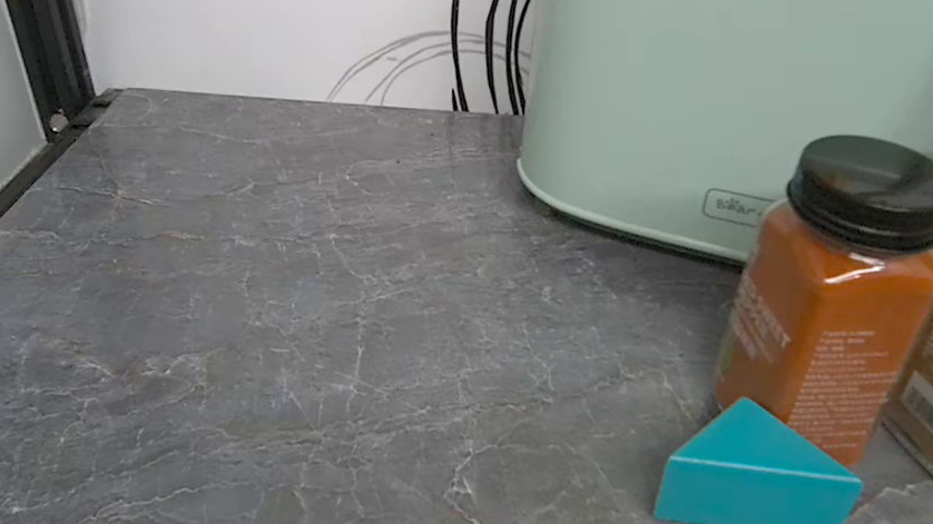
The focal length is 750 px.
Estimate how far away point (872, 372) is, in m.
0.236
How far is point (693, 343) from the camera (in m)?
0.317
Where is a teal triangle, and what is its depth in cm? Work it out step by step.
Pixel: (753, 477)
Edges: (672, 455), (859, 480)
Apparent span = √((859 - 672)² + (480 - 455)²) = 189 px
Actual span ≈ 5.6 cm
Distance = focal length × actual span / apparent span = 750 × 5.6 / 189 = 22.2 cm
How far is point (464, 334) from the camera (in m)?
0.319
